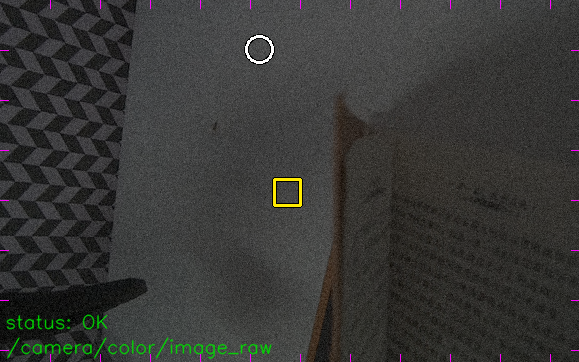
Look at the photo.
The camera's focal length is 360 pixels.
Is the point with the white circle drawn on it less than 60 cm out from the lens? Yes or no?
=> yes
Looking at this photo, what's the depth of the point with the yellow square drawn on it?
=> about 23.2 cm
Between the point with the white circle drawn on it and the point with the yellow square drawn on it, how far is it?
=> about 10.5 cm
